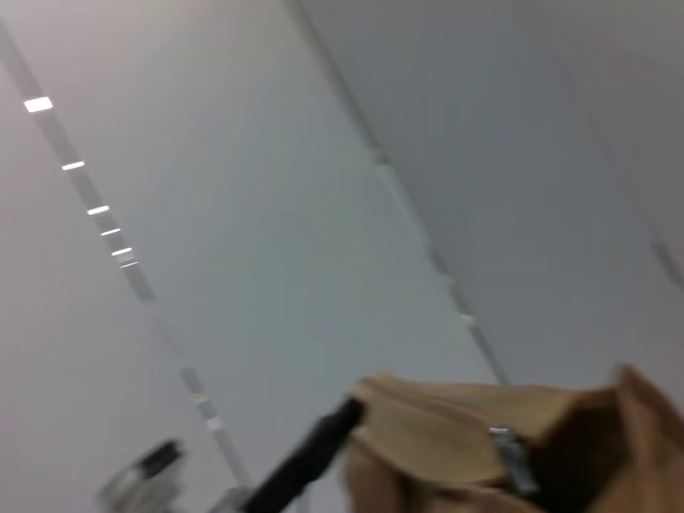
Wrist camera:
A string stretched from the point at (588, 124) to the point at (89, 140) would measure 63.5 centimetres.
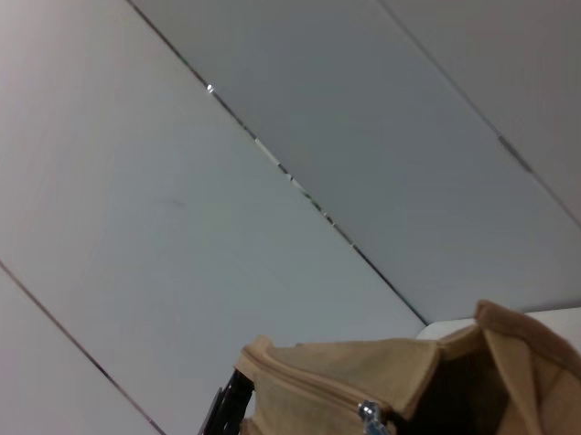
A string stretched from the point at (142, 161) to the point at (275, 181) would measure 20.9 centimetres.
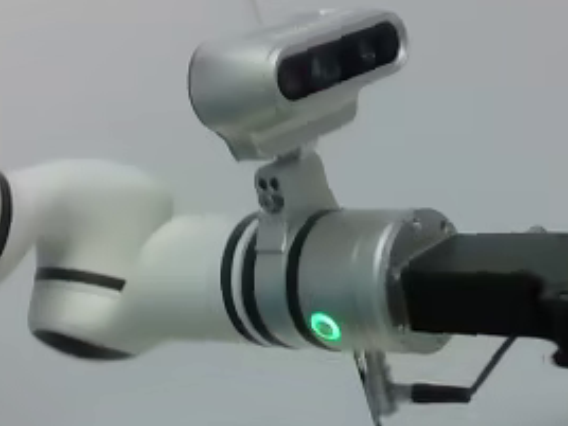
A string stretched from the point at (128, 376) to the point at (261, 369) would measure 8.2 centimetres.
